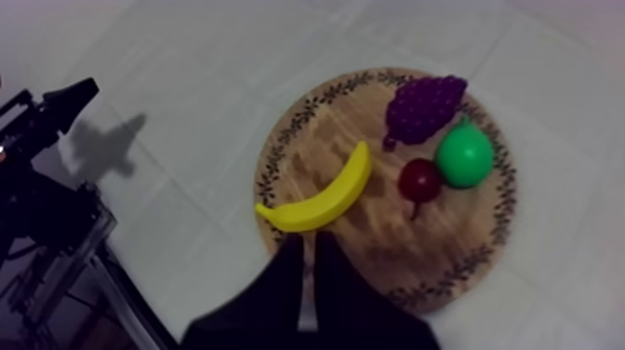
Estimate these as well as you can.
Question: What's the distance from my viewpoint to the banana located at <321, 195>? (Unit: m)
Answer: 0.384

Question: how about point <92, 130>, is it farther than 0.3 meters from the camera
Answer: yes

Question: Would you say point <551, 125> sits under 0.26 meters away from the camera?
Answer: no

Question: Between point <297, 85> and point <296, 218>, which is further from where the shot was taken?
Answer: point <297, 85>

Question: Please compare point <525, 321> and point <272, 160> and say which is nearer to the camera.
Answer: point <525, 321>

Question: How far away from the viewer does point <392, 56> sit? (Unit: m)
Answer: 0.482

